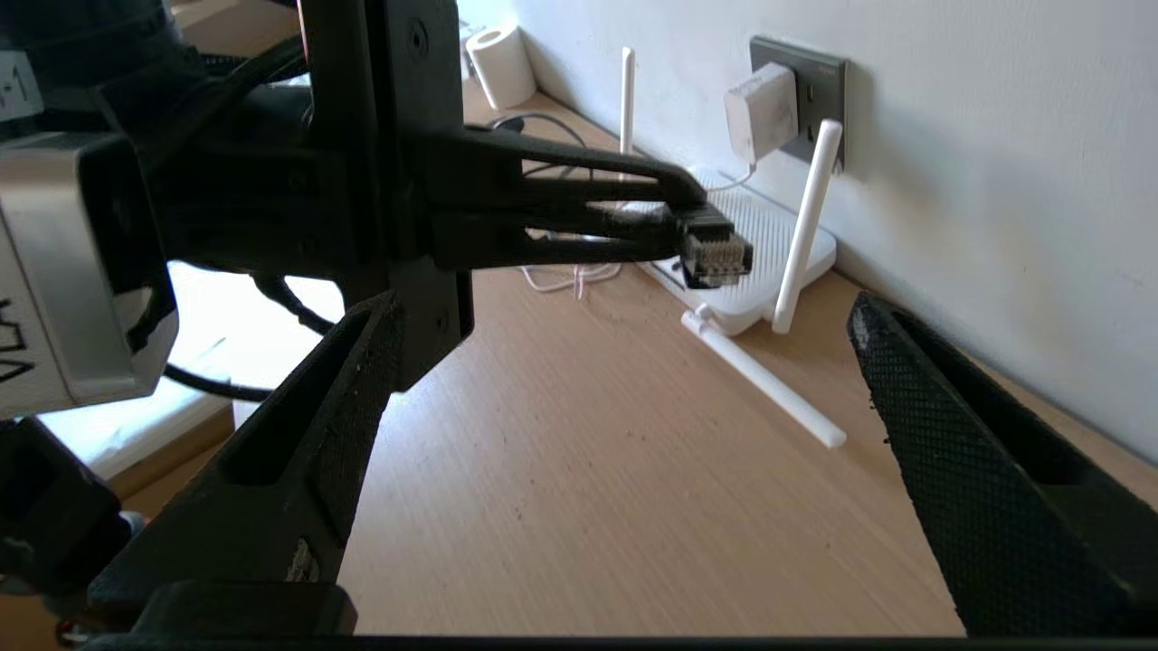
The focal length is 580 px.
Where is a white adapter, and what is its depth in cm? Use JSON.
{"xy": [762, 111], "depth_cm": 42.2}
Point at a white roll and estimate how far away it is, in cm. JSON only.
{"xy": [496, 51], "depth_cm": 85.6}
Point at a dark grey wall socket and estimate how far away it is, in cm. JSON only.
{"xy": [818, 69], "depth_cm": 39.1}
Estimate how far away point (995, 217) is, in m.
0.34
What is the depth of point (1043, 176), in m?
0.30
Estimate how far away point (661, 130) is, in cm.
64.5
